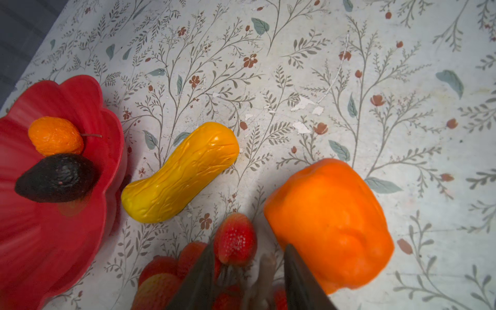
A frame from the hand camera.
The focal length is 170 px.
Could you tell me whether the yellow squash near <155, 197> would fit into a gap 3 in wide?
Yep.
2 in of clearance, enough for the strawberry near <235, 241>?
Yep.
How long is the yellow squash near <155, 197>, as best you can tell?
~4 in.
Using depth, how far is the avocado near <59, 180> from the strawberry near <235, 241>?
~8 in.
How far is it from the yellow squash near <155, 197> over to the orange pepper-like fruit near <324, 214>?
~5 in.
